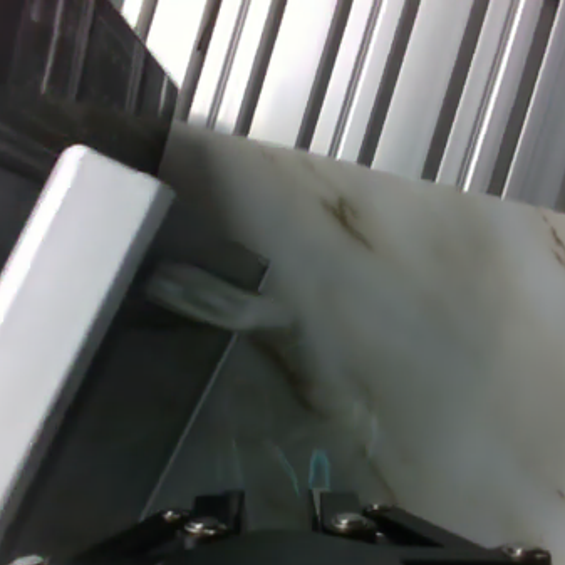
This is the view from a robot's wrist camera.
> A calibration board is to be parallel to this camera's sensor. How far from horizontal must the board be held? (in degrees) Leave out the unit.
8
